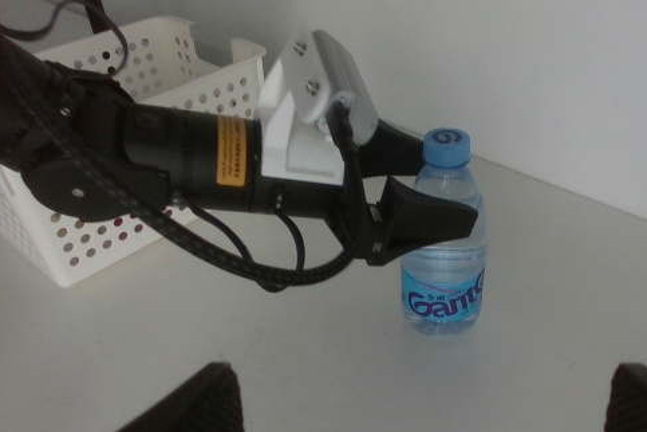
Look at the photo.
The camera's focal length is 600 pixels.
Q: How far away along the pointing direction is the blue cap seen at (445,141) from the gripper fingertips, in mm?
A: About 304 mm.
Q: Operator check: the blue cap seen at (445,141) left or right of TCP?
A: Right.
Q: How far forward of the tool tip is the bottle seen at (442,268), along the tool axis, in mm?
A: About 312 mm.
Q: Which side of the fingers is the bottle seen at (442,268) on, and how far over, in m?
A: 0.030 m right.
